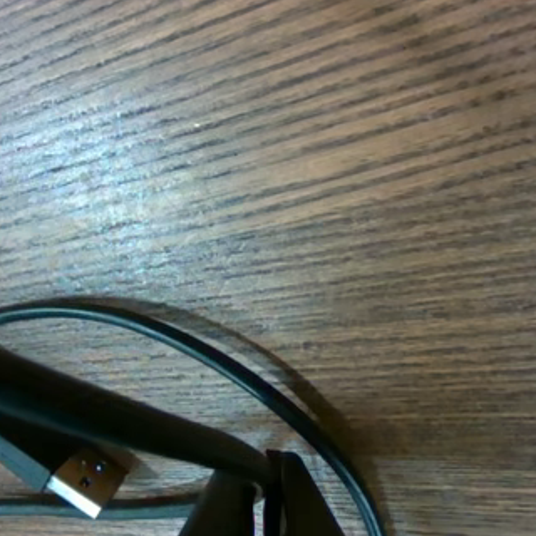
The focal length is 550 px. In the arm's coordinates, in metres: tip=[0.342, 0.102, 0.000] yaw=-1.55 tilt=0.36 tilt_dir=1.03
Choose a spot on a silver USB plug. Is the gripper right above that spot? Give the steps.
Silver USB plug: pixel (91, 479)
Spot straight below the gripper: (283, 442)
Gap right in the picture ≈ -0.038 m
Gap up in the picture ≈ -0.011 m
Picture right, in the arm's axes = (cos(yaw), sin(yaw)) = (cos(-1.55), sin(-1.55)) = (0.021, -1.000)
Picture up, in the arm's axes = (-sin(yaw), cos(yaw)) = (1.000, 0.021)
Move = gap right × picture right + gap up × picture up = -0.038 × (0.021, -1.000) + (-0.011) × (1.000, 0.021) = (-0.012, 0.038) m
Goal = tip + move = (0.342, 0.102) + (-0.012, 0.038) = (0.330, 0.140) m
Length of the move = √((-0.012)² + 0.038²) = 0.040 m
Lined up (within 0.02 m)? 0.040 ≥ 0.02, so no
